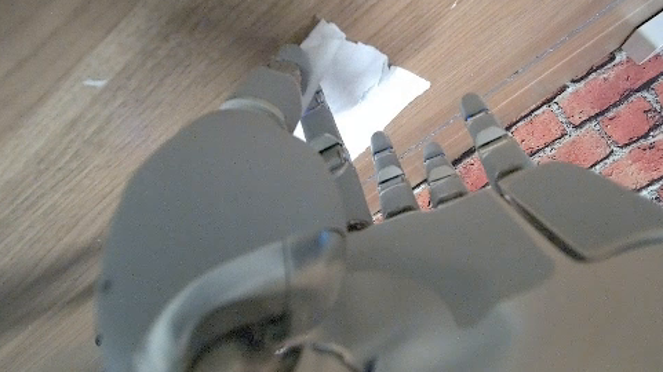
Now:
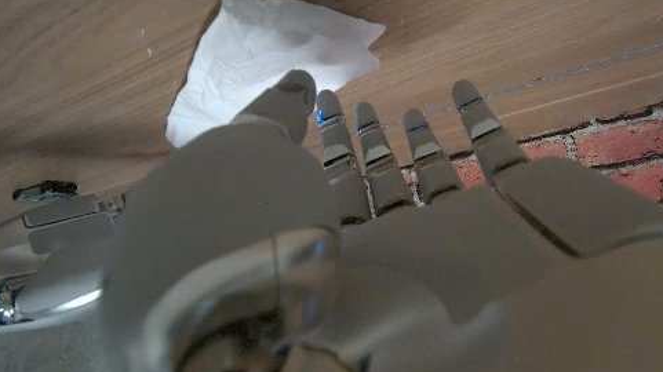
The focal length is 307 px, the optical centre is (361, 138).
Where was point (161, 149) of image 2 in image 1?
hidden
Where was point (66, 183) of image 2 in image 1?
hidden
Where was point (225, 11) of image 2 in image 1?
hidden
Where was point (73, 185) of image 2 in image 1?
hidden
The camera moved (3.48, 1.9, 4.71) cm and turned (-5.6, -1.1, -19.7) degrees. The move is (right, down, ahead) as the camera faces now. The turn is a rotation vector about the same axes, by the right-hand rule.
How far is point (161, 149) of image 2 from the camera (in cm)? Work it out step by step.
In image 1: hidden, so can't triangulate
Estimated depth: about 37.0 cm
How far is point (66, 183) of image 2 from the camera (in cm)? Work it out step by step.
In image 1: hidden, so can't triangulate
Estimated depth: about 43.3 cm
